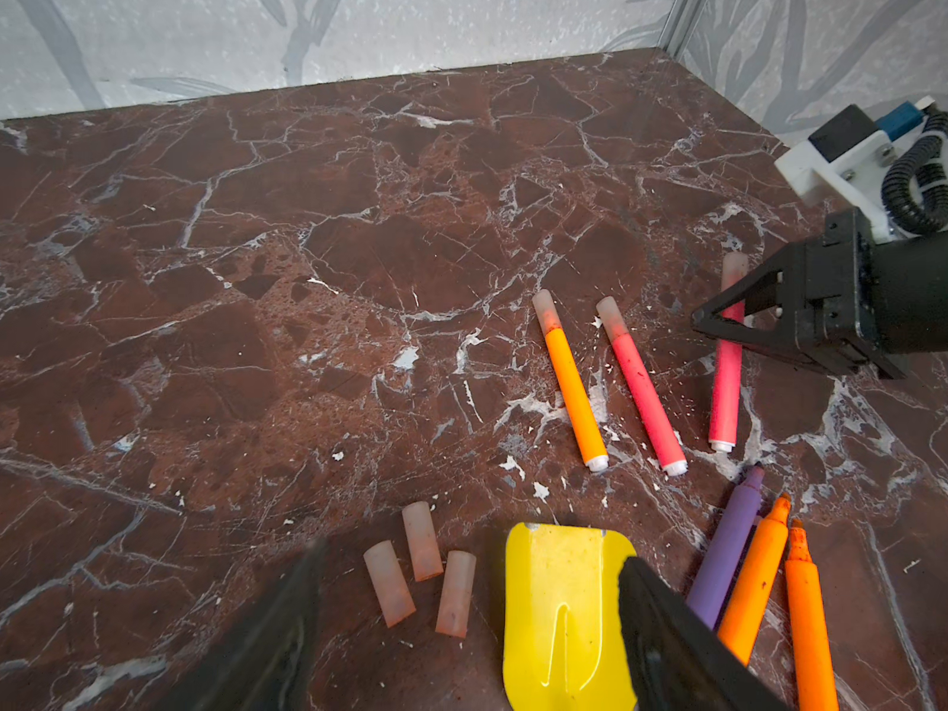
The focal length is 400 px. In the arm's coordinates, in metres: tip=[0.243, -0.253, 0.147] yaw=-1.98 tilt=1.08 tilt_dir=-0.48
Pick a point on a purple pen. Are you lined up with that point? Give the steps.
Purple pen: pixel (722, 556)
Going straight down, the gripper lands at: (433, 622)
Offset right in the picture ≈ 0.166 m
Offset up in the picture ≈ 0.029 m
Picture right, in the arm's axes = (cos(yaw), sin(yaw)) = (cos(-1.98), sin(-1.98)) = (-0.398, -0.917)
Picture up, in the arm's axes = (-sin(yaw), cos(yaw)) = (0.917, -0.398)
Move = offset right × picture right + offset up × picture up = 0.166 × (-0.398, -0.917) + 0.029 × (0.917, -0.398) = (-0.039, -0.164) m
Goal = tip + move = (0.243, -0.253) + (-0.039, -0.164) = (0.204, -0.417) m
Length of the move = √((-0.039)² + (-0.164)²) = 0.169 m
Lined up (within 0.02 m)? 0.169 ≥ 0.02, so no
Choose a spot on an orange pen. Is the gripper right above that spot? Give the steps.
Orange pen: pixel (805, 598)
Going straight down, the gripper lands at: (433, 622)
Offset right in the picture ≈ 0.208 m
Offset up in the picture ≈ 0.010 m
Picture right, in the arm's axes = (cos(yaw), sin(yaw)) = (cos(-1.98), sin(-1.98)) = (-0.398, -0.917)
Picture up, in the arm's axes = (-sin(yaw), cos(yaw)) = (0.917, -0.398)
Move = offset right × picture right + offset up × picture up = 0.208 × (-0.398, -0.917) + 0.010 × (0.917, -0.398) = (-0.074, -0.195) m
Goal = tip + move = (0.243, -0.253) + (-0.074, -0.195) = (0.169, -0.448) m
Length of the move = √((-0.074)² + (-0.195)²) = 0.209 m
Lined up (within 0.02 m)? 0.209 ≥ 0.02, so no
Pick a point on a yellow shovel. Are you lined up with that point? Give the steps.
Yellow shovel: pixel (564, 650)
Going straight down, the gripper lands at: (433, 622)
Offset right in the picture ≈ 0.066 m
Offset up in the picture ≈ -0.012 m
Picture right, in the arm's axes = (cos(yaw), sin(yaw)) = (cos(-1.98), sin(-1.98)) = (-0.398, -0.917)
Picture up, in the arm's axes = (-sin(yaw), cos(yaw)) = (0.917, -0.398)
Move = offset right × picture right + offset up × picture up = 0.066 × (-0.398, -0.917) + (-0.012) × (0.917, -0.398) = (-0.037, -0.056) m
Goal = tip + move = (0.243, -0.253) + (-0.037, -0.056) = (0.206, -0.309) m
Length of the move = √((-0.037)² + (-0.056)²) = 0.067 m
Lined up (within 0.02 m)? 0.067 ≥ 0.02, so no
